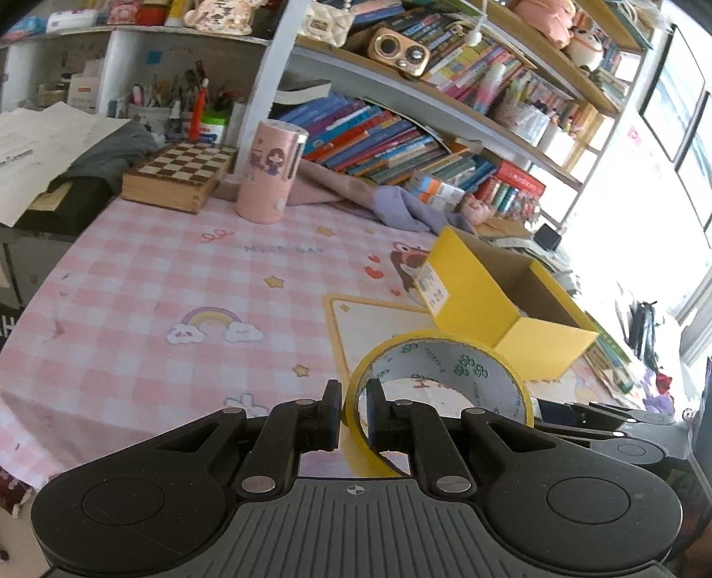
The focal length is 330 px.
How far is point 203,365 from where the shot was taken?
292mm

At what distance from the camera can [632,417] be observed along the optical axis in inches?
6.72

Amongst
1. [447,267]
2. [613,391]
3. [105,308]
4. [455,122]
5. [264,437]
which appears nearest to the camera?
[264,437]

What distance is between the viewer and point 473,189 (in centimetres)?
89.7

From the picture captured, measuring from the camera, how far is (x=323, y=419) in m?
0.097

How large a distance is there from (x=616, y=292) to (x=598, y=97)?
111.7cm

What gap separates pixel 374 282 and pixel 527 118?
62.6cm

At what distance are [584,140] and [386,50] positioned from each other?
70.9cm

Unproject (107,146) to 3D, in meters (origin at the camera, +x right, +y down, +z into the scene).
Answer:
(-0.450, -0.289, 0.416)

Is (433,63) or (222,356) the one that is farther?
(433,63)

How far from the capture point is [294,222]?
583mm

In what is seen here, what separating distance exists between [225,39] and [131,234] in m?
0.699

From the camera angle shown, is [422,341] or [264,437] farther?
[422,341]

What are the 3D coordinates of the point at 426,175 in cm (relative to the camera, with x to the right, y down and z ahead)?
(17.4, -33.5, 78.8)

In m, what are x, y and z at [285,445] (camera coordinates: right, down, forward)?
(-0.017, 0.033, 0.073)

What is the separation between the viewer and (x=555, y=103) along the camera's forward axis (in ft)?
2.453

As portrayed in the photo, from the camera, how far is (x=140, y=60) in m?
0.587

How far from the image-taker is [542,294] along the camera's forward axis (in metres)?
0.574

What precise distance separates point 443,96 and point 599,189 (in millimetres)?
1127

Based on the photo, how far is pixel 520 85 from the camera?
2.144ft

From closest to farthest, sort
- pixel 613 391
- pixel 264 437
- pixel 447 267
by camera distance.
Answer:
pixel 264 437 < pixel 447 267 < pixel 613 391

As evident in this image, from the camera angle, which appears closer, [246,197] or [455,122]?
[246,197]

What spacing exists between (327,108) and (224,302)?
22.63 inches
